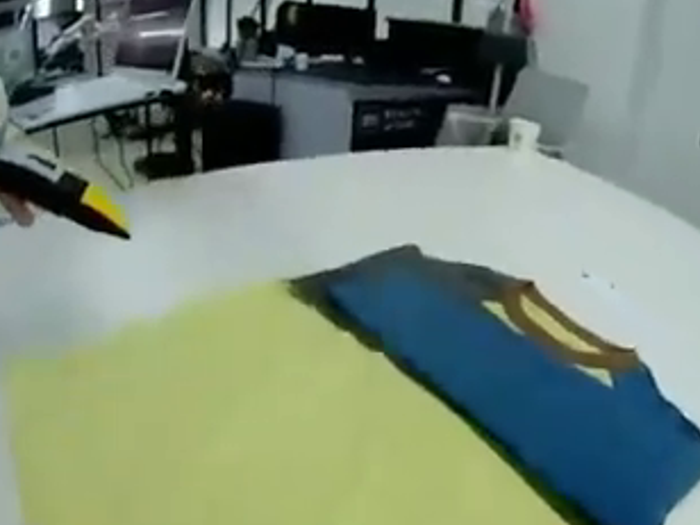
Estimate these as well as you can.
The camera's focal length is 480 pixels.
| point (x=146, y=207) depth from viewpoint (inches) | 22.4 |
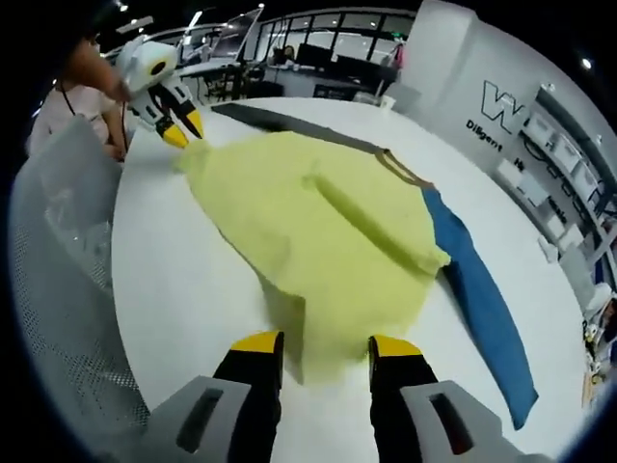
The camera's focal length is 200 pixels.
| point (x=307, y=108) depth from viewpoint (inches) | 20.9 |
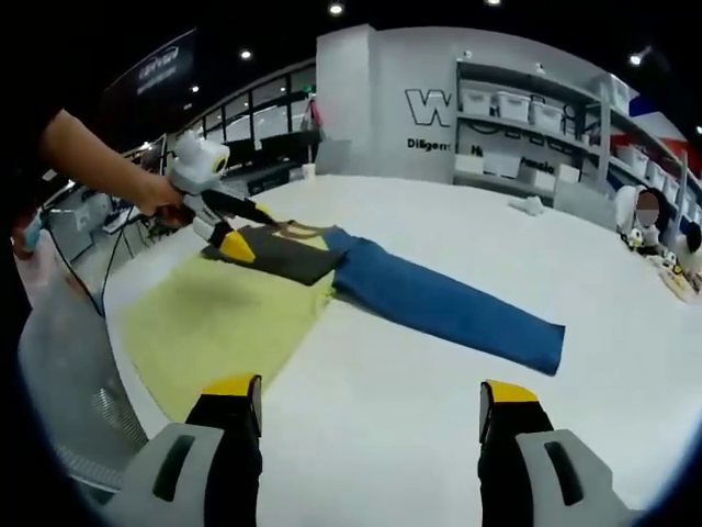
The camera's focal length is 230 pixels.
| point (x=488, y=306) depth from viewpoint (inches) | 10.5 |
